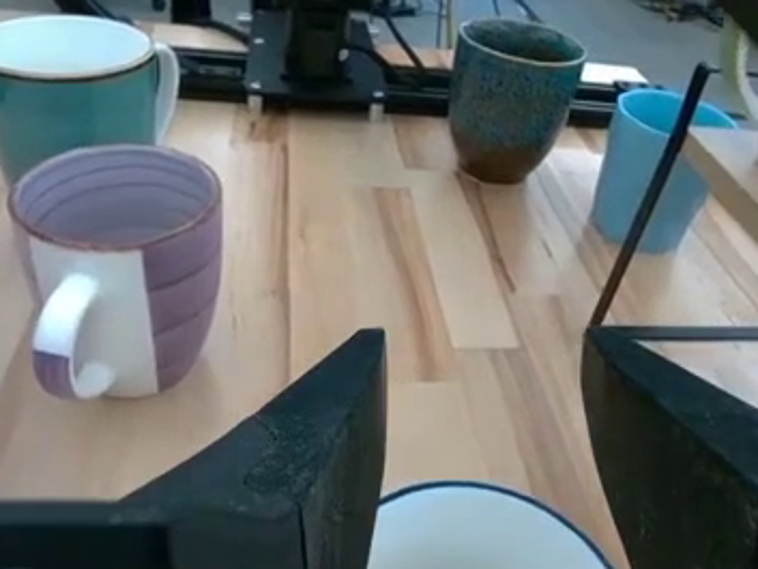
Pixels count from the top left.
### After exchanging the two side halves of this picture, would the right half contain the green mug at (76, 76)?
Yes

### Once the photo is flipped left to right, which side of the frame holds the white handle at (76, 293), right or left?
Right

